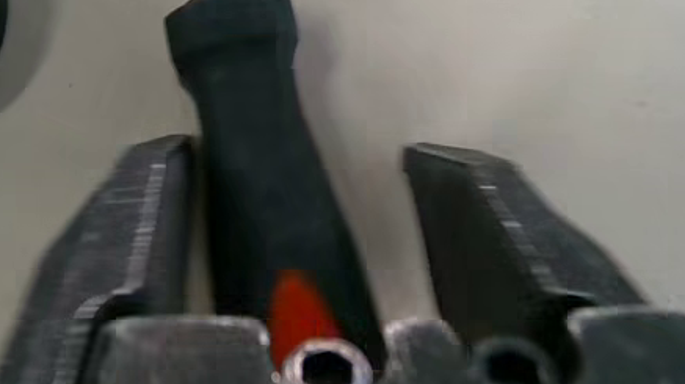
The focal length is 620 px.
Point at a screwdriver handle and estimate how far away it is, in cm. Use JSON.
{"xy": [286, 265], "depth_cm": 9.1}
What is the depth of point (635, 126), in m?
0.115
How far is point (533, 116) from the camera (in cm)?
11.5
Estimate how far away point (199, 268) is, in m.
0.104
